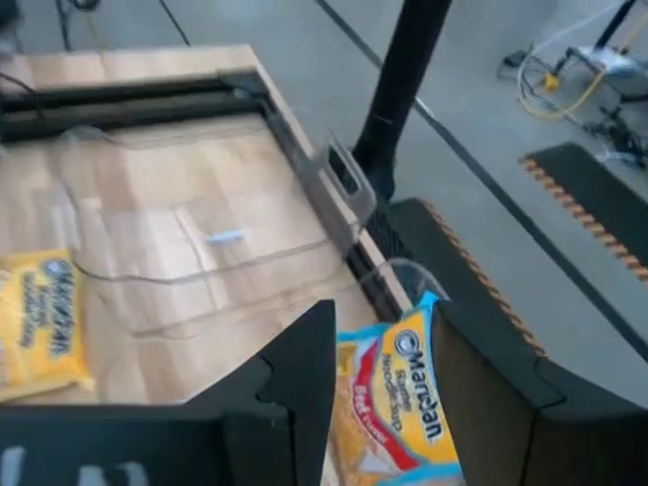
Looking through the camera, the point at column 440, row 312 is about 9.6 cm away.
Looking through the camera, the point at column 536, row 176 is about 201.9 cm away.
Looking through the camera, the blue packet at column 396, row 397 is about 33.3 cm away.
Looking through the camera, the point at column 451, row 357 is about 8.7 cm away.
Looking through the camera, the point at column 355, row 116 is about 201.1 cm away.
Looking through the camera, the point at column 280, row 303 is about 45.2 cm away.
